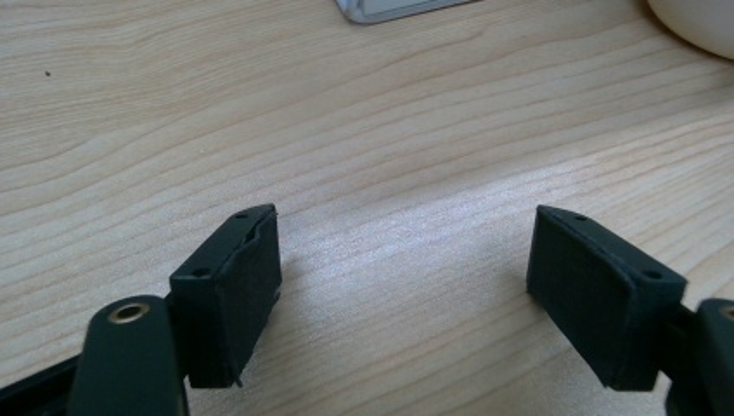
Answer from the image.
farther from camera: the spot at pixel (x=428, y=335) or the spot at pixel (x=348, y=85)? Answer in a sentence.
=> It's the spot at pixel (x=348, y=85).
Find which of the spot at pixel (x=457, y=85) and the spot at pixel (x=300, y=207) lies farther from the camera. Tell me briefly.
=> The spot at pixel (x=457, y=85), by depth.
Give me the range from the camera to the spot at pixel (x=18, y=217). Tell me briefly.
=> Somewhere near 115 millimetres.
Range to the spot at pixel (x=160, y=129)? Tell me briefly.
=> Roughly 132 millimetres from the viewpoint.
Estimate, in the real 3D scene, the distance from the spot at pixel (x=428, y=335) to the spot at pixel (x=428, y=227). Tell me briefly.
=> About 31 millimetres apart.
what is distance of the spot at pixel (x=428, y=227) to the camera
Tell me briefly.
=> Estimated at 113 millimetres.
